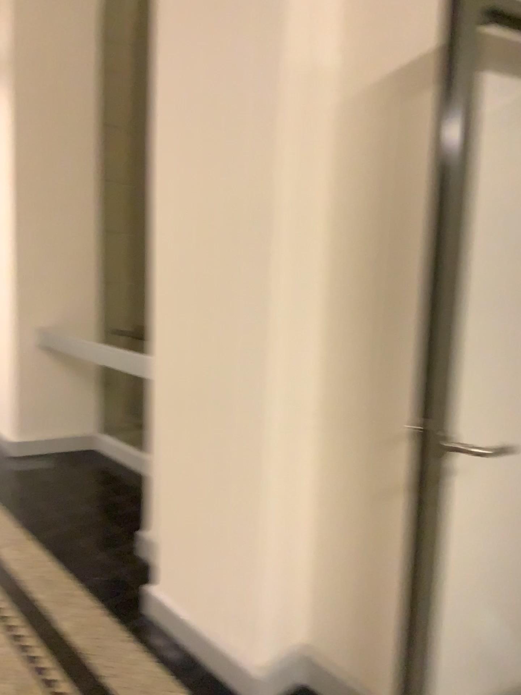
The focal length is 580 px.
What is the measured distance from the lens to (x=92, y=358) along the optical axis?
3.63 metres

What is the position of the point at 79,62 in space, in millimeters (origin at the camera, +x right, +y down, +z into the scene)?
(-1318, -2039, 4184)

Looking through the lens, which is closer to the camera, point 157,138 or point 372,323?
point 372,323

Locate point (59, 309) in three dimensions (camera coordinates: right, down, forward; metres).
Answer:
(-1.50, -0.27, 4.30)

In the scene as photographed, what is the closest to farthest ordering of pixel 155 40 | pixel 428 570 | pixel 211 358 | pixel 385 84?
pixel 428 570, pixel 385 84, pixel 211 358, pixel 155 40

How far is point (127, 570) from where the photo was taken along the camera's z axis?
274 cm

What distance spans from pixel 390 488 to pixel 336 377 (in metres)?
0.40

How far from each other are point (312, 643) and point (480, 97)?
182cm

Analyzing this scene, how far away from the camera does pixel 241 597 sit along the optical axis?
6.62 feet

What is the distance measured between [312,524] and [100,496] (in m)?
2.00

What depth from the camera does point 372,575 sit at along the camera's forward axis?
1857mm

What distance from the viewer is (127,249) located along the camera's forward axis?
4.61 metres

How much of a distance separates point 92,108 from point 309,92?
3.01m

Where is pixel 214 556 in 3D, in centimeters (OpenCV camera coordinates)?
(-17, 77, 212)

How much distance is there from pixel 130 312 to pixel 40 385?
2.92ft

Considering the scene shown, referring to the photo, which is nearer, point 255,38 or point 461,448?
point 461,448

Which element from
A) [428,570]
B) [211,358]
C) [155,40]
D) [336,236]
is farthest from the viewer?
[155,40]

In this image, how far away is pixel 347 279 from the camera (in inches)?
73.7

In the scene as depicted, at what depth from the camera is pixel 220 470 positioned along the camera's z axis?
2062 millimetres

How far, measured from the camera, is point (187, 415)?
2.18 metres

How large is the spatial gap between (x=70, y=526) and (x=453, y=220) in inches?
107

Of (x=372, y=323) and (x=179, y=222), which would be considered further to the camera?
(x=179, y=222)

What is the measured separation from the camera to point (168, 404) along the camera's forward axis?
2.26 m
